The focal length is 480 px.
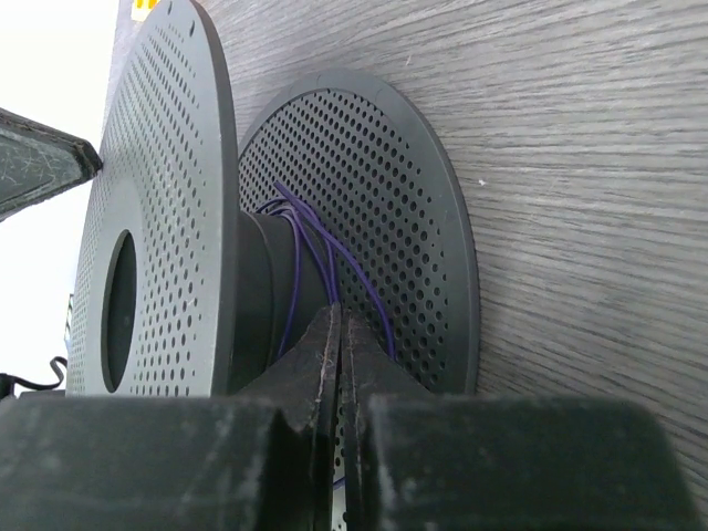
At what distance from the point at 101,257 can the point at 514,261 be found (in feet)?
0.539

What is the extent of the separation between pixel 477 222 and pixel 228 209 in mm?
64

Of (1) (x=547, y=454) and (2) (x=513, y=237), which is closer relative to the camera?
(1) (x=547, y=454)

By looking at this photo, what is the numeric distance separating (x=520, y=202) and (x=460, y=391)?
0.156 ft

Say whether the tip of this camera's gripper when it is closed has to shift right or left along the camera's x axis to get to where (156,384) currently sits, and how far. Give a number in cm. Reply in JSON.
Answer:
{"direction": "left", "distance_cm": 4.3}

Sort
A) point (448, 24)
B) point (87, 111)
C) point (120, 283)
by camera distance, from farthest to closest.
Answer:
point (87, 111) → point (120, 283) → point (448, 24)

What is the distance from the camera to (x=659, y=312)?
3.47 inches

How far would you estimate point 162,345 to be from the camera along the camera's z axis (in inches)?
4.49

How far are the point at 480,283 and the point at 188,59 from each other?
0.309 feet

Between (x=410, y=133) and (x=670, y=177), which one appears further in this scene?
(x=410, y=133)

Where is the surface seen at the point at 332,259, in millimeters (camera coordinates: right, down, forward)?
(-7, -2, 159)

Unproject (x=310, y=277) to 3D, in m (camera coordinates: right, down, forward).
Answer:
(-0.015, 0.004, 0.161)

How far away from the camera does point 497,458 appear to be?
32 millimetres

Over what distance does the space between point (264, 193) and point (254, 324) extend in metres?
0.081

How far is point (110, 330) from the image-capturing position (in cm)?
18.9

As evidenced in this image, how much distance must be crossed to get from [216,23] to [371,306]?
0.807ft

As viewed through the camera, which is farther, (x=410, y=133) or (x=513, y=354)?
(x=410, y=133)

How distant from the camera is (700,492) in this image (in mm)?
80

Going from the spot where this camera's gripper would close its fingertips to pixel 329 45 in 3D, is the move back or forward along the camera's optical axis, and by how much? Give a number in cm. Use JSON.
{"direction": "forward", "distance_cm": 4.0}

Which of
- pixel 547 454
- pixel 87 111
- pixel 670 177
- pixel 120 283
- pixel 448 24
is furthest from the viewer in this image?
pixel 87 111

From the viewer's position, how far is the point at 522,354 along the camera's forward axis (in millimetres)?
110

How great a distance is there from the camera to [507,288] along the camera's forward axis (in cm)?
11.5

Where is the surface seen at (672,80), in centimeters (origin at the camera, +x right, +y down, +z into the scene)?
(6.0, -3.5, 9.0)

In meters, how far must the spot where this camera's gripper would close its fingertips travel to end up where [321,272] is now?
0.020

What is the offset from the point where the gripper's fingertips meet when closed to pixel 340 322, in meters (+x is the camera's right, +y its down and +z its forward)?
(0.000, -0.002, -0.017)

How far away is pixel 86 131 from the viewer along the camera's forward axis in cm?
69.3

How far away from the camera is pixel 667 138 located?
0.090 m
